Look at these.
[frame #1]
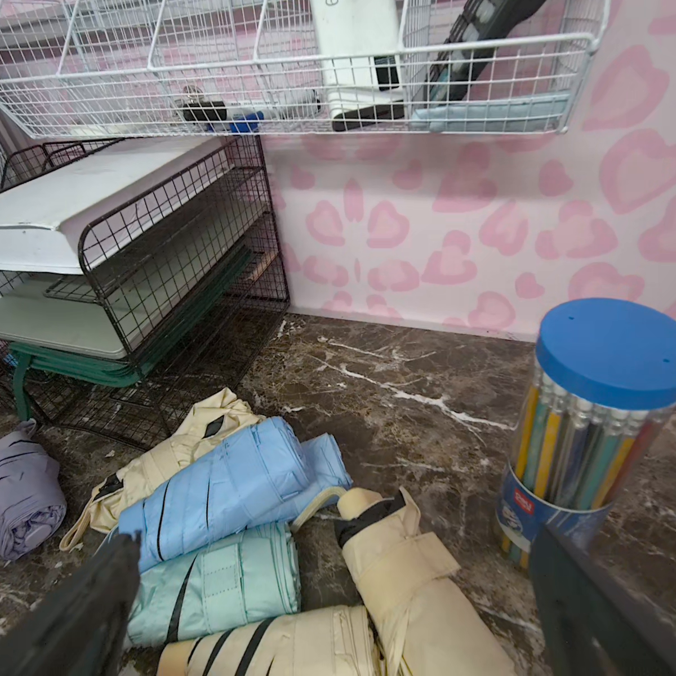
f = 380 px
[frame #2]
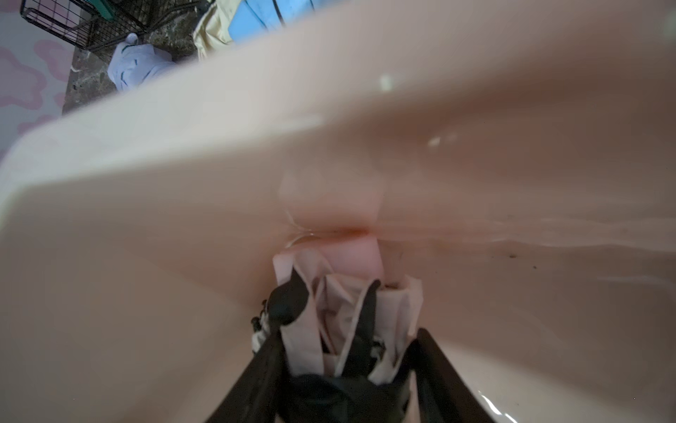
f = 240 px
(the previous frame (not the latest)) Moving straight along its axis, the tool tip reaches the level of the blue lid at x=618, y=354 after 11 centimetres.
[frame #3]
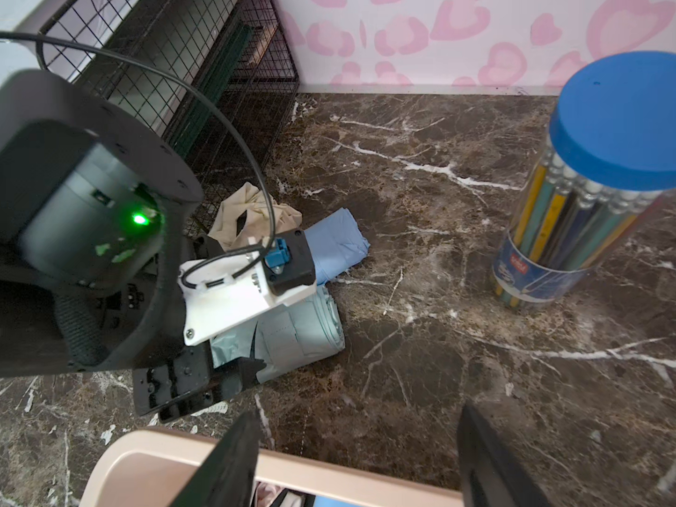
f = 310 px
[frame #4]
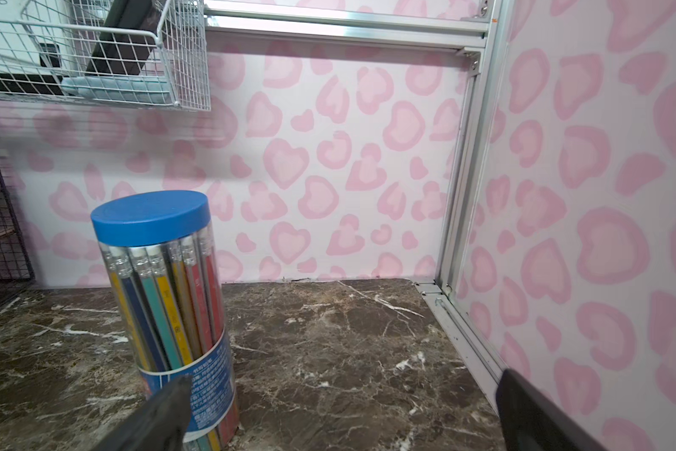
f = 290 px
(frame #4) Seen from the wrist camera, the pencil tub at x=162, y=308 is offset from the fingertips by 11 centimetres left.
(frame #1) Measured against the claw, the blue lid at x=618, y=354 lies right.
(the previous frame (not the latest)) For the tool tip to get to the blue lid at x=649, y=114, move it 13 centimetres right, 8 centimetres up and 9 centimetres forward.
